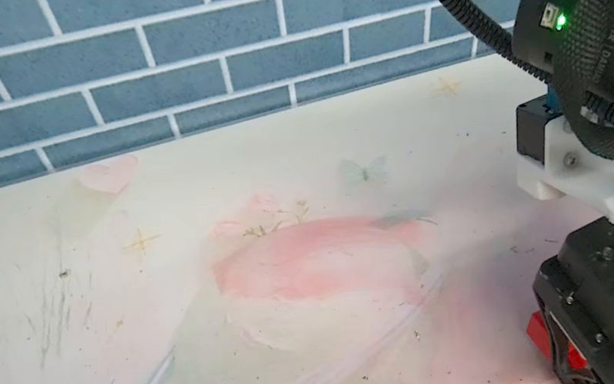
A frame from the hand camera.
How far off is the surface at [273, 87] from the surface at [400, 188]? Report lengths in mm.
185 millimetres

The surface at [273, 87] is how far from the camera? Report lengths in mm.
556 millimetres

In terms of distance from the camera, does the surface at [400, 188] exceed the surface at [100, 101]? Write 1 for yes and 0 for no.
0

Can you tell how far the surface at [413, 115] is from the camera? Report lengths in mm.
503 millimetres

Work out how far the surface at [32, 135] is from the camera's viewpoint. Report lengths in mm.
523 millimetres

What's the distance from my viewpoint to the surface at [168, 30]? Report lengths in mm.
499 millimetres

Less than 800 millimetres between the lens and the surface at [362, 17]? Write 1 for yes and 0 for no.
1

